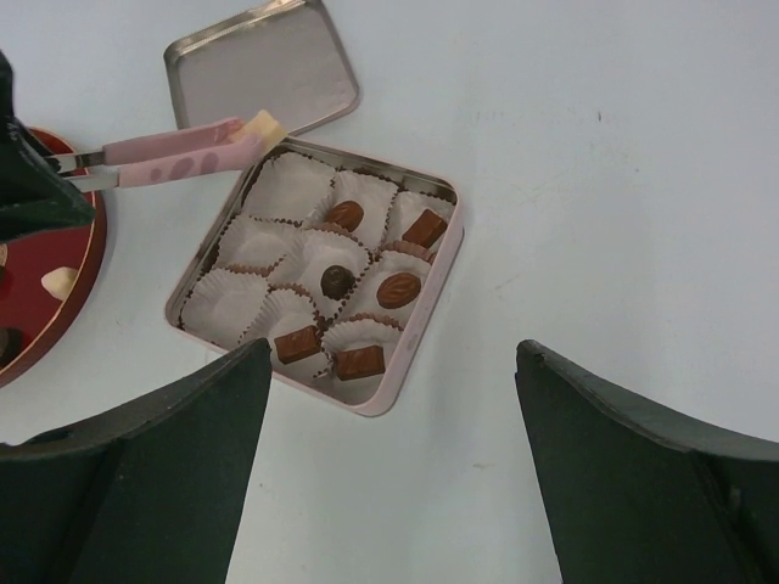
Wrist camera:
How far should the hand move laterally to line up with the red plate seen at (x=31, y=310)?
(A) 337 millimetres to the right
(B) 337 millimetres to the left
(B)

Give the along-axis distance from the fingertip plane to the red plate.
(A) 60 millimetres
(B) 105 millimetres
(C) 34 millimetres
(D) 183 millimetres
(D)

